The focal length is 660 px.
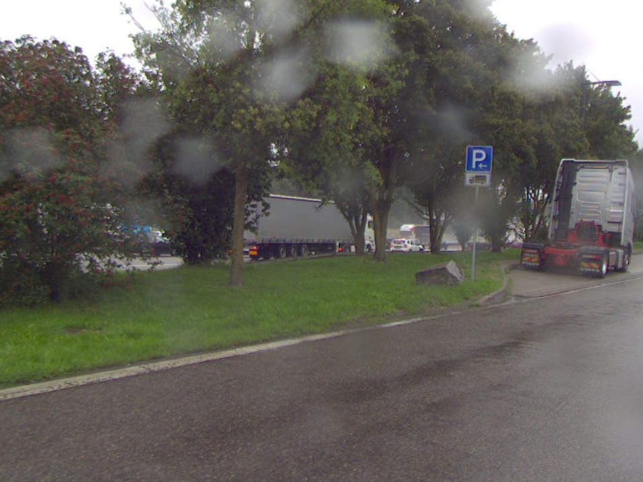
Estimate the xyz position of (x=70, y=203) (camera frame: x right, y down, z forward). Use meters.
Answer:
(-3.66, -0.52, 9.41)

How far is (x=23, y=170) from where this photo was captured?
9.33 metres

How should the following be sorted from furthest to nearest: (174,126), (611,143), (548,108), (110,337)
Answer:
(611,143) → (548,108) → (174,126) → (110,337)

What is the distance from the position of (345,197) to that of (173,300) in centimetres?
1465

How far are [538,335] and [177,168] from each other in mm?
10415

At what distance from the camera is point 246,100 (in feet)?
38.1

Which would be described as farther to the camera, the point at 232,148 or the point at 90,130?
the point at 232,148

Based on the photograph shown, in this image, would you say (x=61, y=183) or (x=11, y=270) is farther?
(x=11, y=270)

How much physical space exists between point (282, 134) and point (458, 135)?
347 inches

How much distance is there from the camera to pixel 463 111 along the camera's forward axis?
18826 mm

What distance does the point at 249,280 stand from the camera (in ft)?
41.8

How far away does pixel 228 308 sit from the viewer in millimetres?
9979

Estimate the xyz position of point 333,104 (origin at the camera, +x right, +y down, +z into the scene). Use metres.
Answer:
(0.21, -2.31, 11.57)

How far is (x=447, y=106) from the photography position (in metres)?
19.7

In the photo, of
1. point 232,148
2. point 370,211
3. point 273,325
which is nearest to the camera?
point 273,325

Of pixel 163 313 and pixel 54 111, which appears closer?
pixel 163 313

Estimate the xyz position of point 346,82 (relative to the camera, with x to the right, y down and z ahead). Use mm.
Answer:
(406, -2534, 10957)

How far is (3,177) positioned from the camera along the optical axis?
1015 cm

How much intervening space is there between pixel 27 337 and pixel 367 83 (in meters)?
7.09

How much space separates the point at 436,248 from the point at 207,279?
1542 cm

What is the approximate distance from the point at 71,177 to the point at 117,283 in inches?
111

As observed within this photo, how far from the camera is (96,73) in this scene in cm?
1120

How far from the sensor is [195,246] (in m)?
16.8
